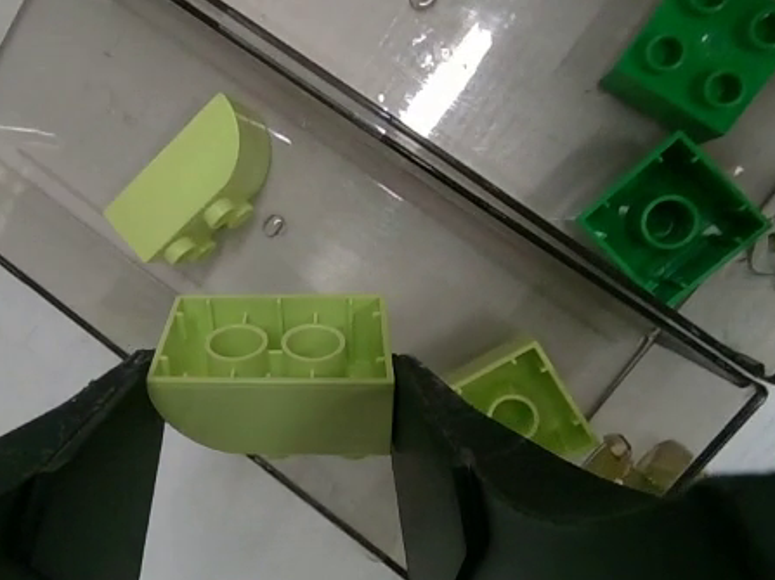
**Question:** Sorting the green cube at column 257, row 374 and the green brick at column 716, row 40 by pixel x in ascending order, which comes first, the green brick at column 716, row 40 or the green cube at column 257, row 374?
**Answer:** the green cube

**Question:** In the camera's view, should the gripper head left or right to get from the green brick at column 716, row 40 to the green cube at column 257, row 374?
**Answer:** left

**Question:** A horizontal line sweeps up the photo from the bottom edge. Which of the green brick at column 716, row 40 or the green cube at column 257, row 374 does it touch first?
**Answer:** the green cube

